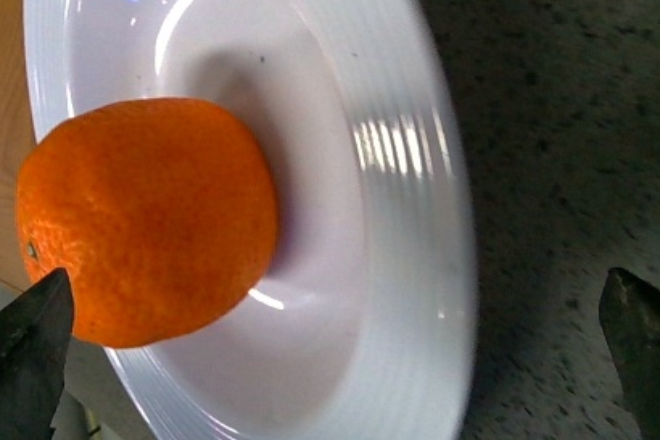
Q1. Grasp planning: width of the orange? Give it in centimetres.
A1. around 6.9 centimetres

